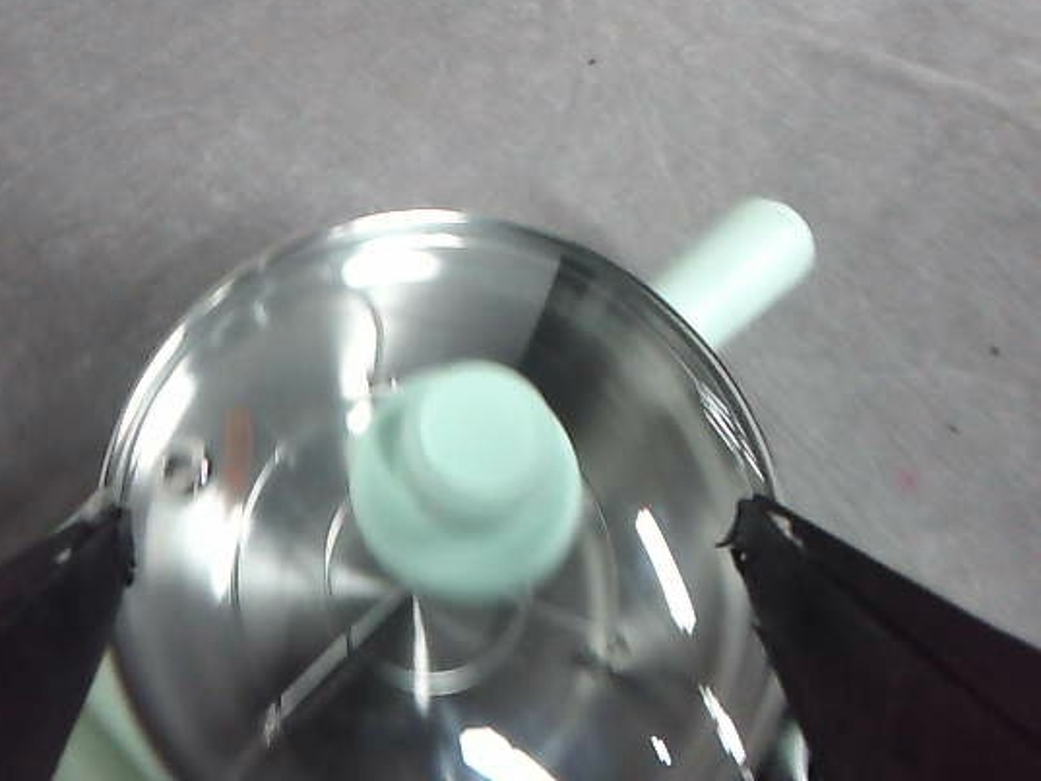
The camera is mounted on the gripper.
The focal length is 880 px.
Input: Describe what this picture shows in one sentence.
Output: A black two-fingered gripper is over a pot with a clear glass lid and pale green handles, resting on a plain surface.
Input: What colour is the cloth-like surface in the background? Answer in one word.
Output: Grey
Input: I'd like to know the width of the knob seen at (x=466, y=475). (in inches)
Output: 1.8
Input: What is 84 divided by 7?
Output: 84 divided by 7 is 12.
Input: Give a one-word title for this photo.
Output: Cookware
